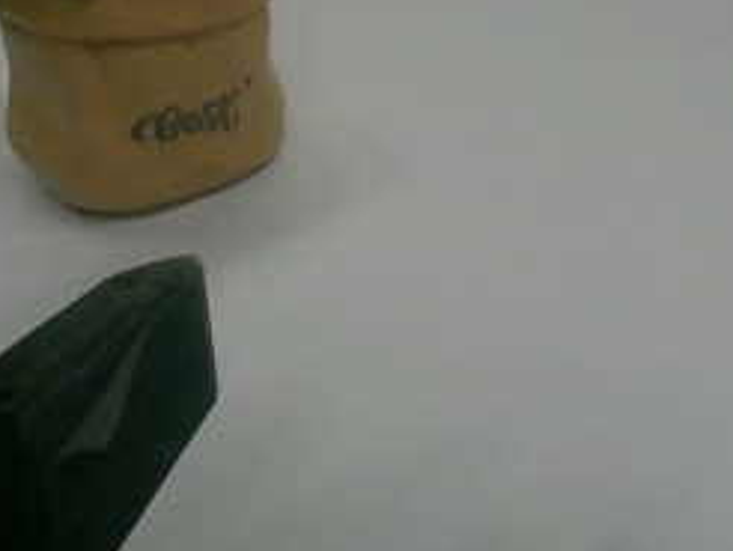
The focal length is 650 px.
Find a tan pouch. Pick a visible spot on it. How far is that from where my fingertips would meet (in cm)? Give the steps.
Where the fingertips would meet: pixel (508, 293), depth: about 11.4 cm
Tan pouch: pixel (144, 117), depth: about 18.3 cm
Ahead = object depth - fingertip depth = 18.3 - 11.4 = 6.9 cm
Right of the fingertips: about -9.7 cm
Down from the fingertips: about -4.5 cm
Total distance = sqrt(ahead^2 + right^2 + down^2) = sqrt(6.9^2 + (-9.7)^2 + (-4.5)^2) = 12.7 cm
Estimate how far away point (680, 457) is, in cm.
16.8
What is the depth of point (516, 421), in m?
0.169
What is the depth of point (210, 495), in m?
0.145
